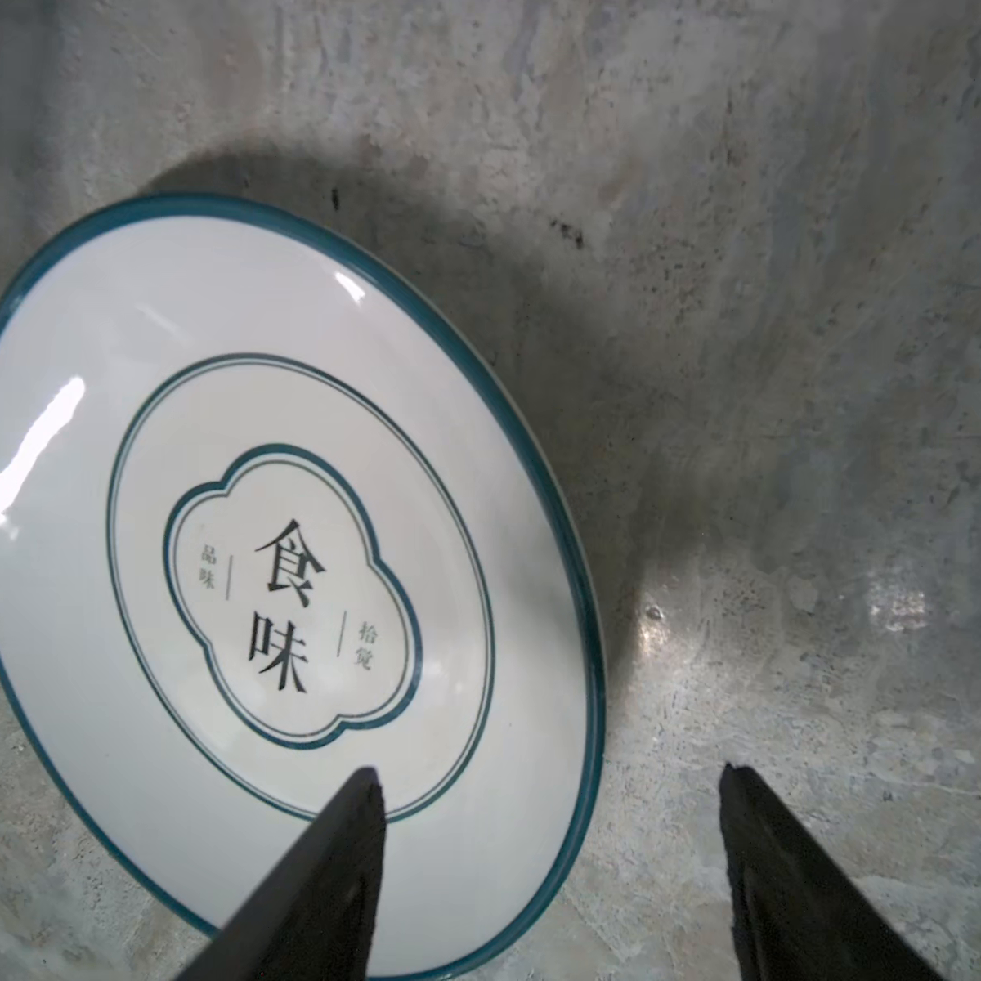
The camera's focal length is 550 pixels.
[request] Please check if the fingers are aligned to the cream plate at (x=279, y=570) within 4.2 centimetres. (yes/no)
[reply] no
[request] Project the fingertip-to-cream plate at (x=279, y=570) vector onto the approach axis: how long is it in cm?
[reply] about 6.7 centimetres
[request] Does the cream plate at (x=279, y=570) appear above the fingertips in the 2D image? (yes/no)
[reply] yes
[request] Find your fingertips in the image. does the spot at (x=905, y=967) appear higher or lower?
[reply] lower
